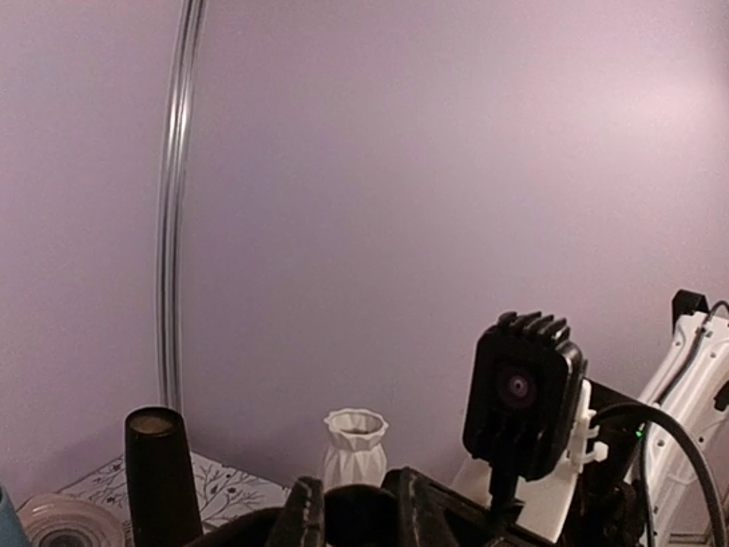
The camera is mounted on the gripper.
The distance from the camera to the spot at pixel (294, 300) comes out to 72 centimeters.
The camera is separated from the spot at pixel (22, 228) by 49 centimeters.
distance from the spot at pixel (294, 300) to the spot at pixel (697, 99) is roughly 68 centimeters
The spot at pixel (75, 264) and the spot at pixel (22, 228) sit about 11 centimeters from each other.
